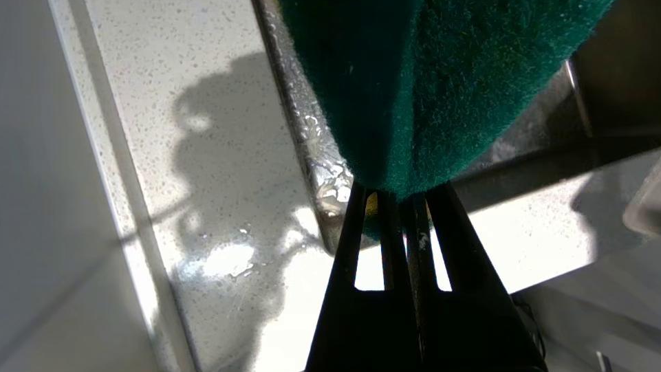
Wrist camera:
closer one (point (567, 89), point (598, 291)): point (567, 89)
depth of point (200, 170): 38 cm
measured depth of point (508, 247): 42 cm
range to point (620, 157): 45 cm
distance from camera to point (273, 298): 45 cm
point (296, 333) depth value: 46 cm
